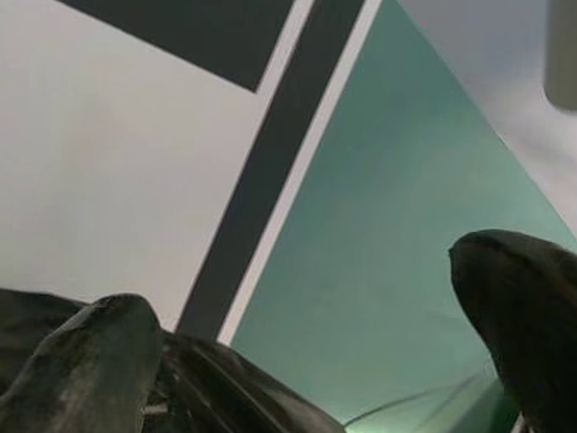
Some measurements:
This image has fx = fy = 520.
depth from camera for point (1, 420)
Depth: 60 mm.
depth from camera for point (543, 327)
Depth: 76 mm.
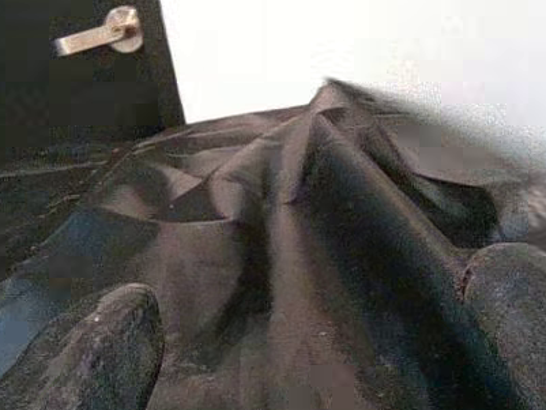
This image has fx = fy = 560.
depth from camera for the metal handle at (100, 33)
Depth: 767 mm.
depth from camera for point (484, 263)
Depth: 100 mm.
